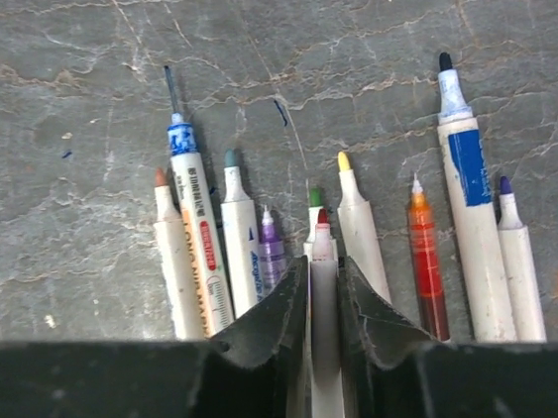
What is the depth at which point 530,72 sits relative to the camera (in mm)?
159

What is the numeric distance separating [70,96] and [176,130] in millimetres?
48

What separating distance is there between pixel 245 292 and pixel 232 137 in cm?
6.1

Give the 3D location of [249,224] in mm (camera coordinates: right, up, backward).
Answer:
(-11, -6, -166)

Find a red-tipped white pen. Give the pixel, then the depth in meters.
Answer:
[323,238], 0.152 meters

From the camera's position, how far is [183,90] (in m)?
0.174

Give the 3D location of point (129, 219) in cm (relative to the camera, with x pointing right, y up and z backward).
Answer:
(-5.9, -0.4, -17.8)

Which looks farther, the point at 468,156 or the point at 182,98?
the point at 182,98

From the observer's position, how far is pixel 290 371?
76 millimetres

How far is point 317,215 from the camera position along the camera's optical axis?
6.48 inches

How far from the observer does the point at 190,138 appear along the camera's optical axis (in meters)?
0.166

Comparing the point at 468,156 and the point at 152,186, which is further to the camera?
the point at 152,186

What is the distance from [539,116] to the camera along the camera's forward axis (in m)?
0.159

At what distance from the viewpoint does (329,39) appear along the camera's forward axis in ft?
0.547

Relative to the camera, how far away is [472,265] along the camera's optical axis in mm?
155

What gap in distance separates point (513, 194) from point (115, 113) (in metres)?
0.161

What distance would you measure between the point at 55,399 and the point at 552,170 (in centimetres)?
18.0

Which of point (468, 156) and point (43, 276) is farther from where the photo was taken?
point (43, 276)
